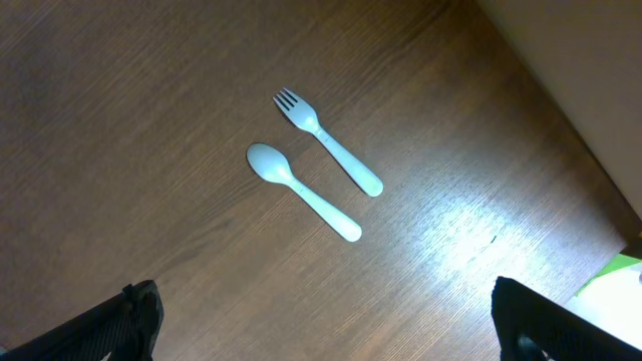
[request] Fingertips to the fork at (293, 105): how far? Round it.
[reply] I estimate 28 cm.
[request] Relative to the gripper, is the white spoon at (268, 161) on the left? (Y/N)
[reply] Y
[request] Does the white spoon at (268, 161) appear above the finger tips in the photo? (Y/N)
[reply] Y.
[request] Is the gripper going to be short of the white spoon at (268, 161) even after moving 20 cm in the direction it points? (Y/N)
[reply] Y
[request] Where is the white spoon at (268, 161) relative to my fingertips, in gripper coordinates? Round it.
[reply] It's 6 cm left, 6 cm down and 26 cm forward.
